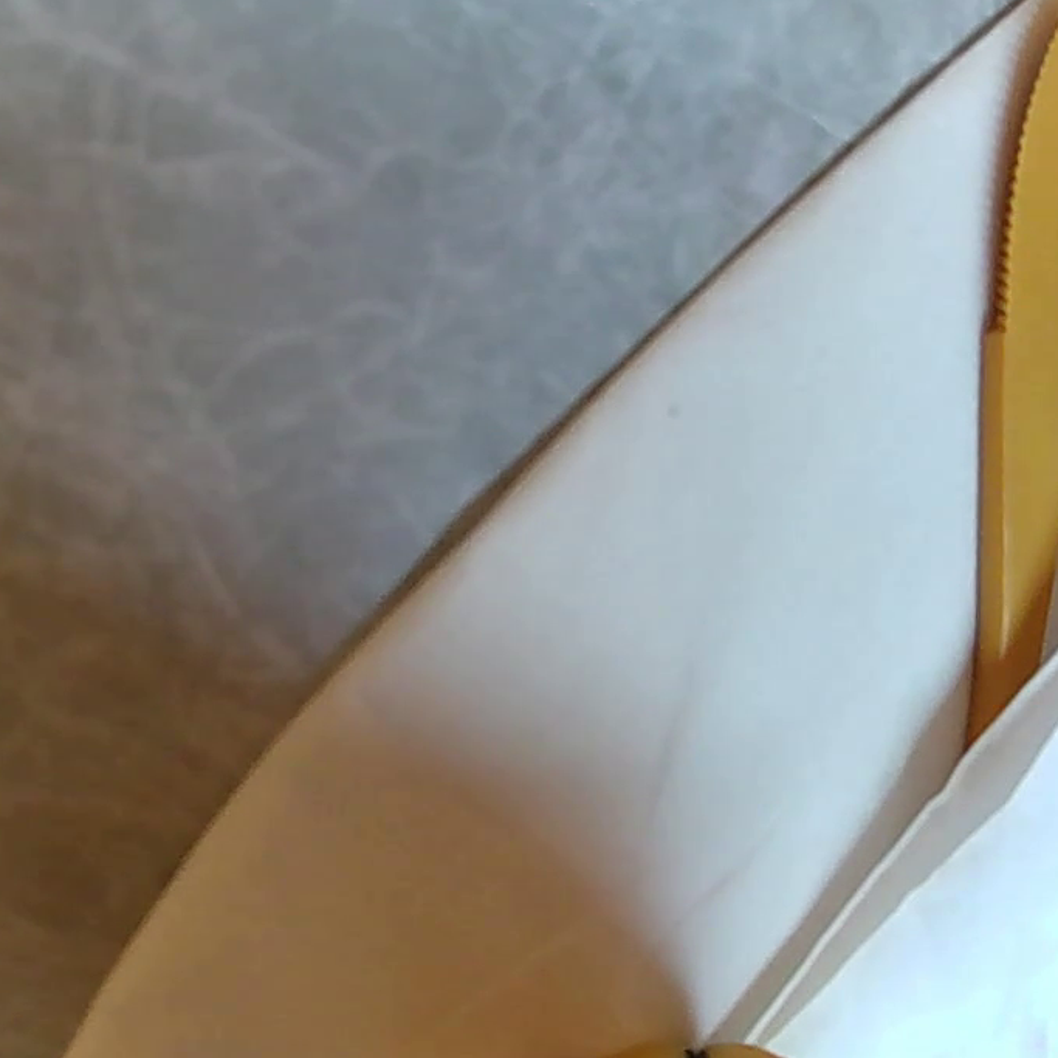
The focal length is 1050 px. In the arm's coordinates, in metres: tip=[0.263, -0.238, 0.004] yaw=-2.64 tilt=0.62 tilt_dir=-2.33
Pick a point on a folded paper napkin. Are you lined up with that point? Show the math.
Folded paper napkin: at (628, 687)
Going straight down, the gripper lands at: (611, 1032)
Gap right in the picture ≈ -0.002 m
Gap up in the picture ≈ 0.039 m
Picture right, in the arm's axes = (cos(yaw), sin(yaw)) = (cos(-2.64), sin(-2.64)) = (-0.877, -0.481)
Picture up, in the arm's axes = (-sin(yaw), cos(yaw)) = (0.481, -0.877)
Move = gap right × picture right + gap up × picture up = -0.002 × (-0.877, -0.481) + 0.039 × (0.481, -0.877) = (0.021, -0.033) m
Target = tip + move = (0.263, -0.238) + (0.021, -0.033) = (0.284, -0.271) m
Length of the move = √(0.021² + (-0.033)²) = 0.039 m
Lined up (within 0.02 m)? 0.039 ≥ 0.02, so no
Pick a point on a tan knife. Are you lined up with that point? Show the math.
Tan knife: at (1038, 343)
Going straight down, the gripper lands at: (611, 1032)
Gap right in the picture ≈ 0.040 m
Gap up in the picture ≈ 0.062 m
Picture right, in the arm's axes = (cos(yaw), sin(yaw)) = (cos(-2.64), sin(-2.64)) = (-0.877, -0.481)
Picture up, in the arm's axes = (-sin(yaw), cos(yaw)) = (0.481, -0.877)
Move = gap right × picture right + gap up × picture up = 0.040 × (-0.877, -0.481) + 0.062 × (0.481, -0.877) = (-0.005, -0.074) m
Target = tip + move = (0.263, -0.238) + (-0.005, -0.074) = (0.258, -0.312) m
Length of the move = √((-0.005)² + (-0.074)²) = 0.074 m
Lined up (within 0.02 m)? 0.074 ≥ 0.02, so no
